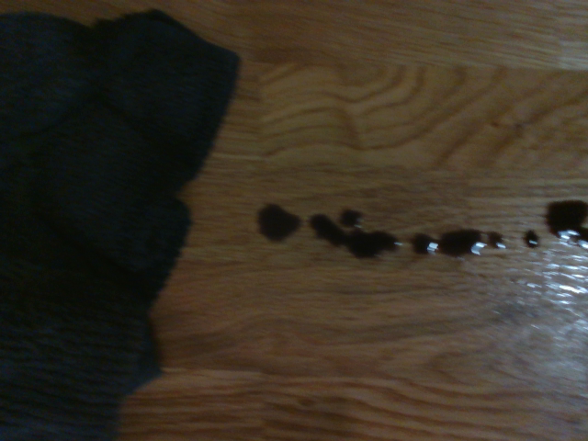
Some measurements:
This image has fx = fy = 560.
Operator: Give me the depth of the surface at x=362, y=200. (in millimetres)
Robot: ~285 mm.
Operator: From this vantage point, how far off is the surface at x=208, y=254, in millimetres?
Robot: ~278 mm.
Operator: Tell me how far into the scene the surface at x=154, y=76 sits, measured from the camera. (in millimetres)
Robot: ~268 mm.
